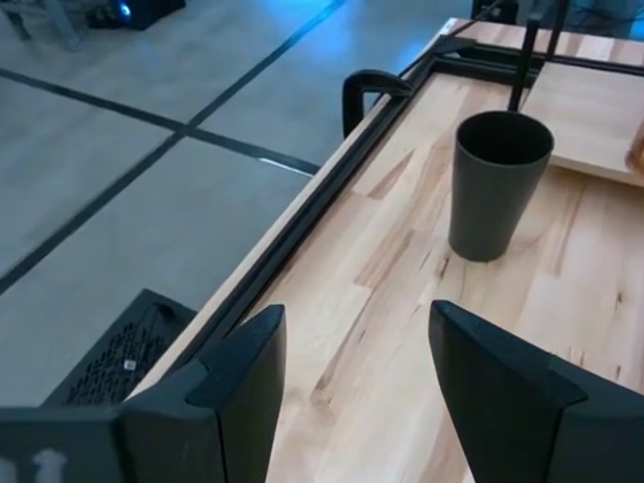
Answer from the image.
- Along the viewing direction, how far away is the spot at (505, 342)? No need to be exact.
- The spot at (505, 342) sits about 0.08 m away.
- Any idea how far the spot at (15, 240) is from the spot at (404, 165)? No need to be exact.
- I get 1.85 m.
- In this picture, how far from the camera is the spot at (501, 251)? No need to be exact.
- About 0.43 m from the camera.
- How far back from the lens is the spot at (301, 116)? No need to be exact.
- Its depth is about 2.16 m.
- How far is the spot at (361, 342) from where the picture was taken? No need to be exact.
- The depth is 0.39 m.
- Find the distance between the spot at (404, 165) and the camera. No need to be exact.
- Maybe 0.55 m.
